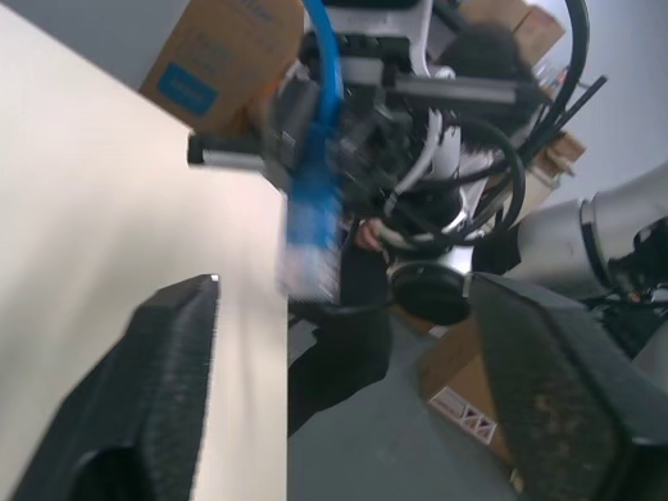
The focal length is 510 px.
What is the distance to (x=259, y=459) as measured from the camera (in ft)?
0.921

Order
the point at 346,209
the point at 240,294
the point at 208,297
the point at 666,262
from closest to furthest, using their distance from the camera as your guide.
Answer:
the point at 208,297
the point at 346,209
the point at 666,262
the point at 240,294

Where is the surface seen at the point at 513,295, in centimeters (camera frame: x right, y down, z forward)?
(3.1, 0.8, 8.9)

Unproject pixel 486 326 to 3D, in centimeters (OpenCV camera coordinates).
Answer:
(3.0, 1.5, 10.1)

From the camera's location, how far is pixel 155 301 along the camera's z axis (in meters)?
0.083

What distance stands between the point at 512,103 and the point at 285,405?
0.805 feet

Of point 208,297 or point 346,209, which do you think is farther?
point 346,209

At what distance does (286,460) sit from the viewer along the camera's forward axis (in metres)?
0.293

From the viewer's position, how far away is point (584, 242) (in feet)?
1.130

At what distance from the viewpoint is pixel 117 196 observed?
38.0 cm

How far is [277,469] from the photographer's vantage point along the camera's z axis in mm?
284

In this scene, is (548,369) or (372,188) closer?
(548,369)

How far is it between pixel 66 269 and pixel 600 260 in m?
0.339

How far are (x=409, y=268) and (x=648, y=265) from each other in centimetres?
15.1

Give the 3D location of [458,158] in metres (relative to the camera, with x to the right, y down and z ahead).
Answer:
(0.070, -0.052, 0.287)

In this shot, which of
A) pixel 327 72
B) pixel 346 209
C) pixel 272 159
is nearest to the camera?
pixel 272 159

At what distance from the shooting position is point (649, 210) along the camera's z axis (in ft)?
1.043

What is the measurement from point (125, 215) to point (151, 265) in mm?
51

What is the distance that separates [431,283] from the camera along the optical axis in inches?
13.54

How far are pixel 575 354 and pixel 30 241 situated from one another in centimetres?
30.5

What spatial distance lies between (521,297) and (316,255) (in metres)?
0.043

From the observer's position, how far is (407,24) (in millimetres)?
175

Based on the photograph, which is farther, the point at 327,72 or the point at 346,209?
the point at 346,209
